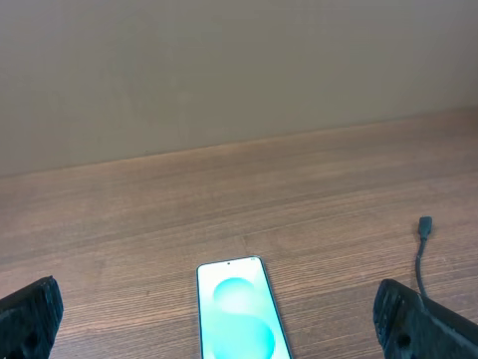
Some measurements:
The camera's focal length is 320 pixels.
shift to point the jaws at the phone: Right 1.6 cm, down 16.0 cm.
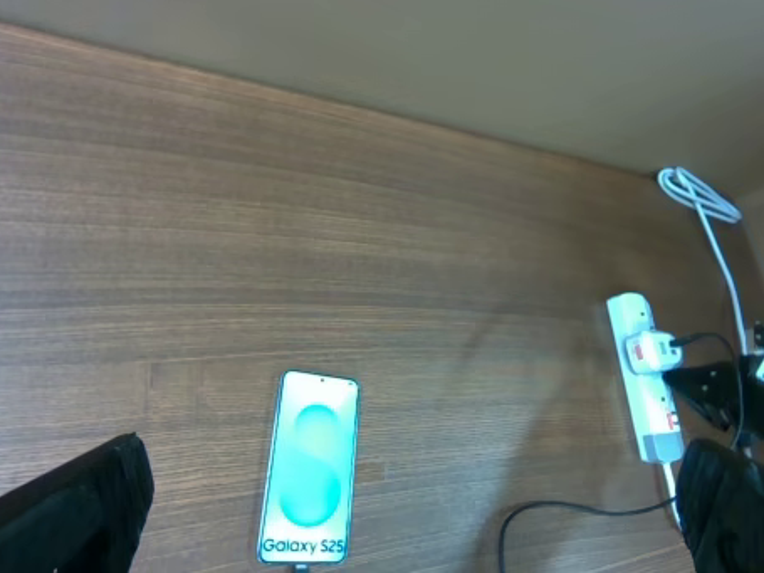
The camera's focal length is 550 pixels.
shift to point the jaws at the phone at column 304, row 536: Left 9.0 cm, down 29.3 cm.
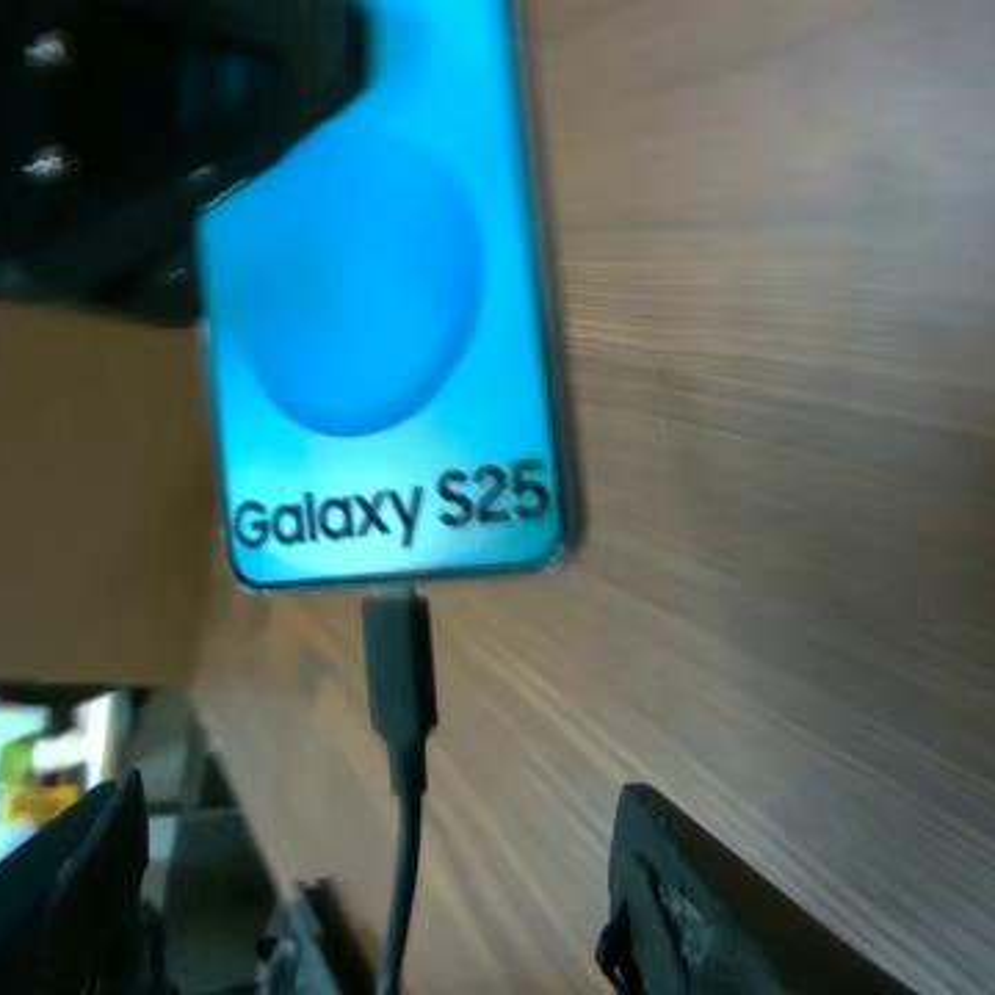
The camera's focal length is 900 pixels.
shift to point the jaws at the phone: Left 0.1 cm, up 4.6 cm.
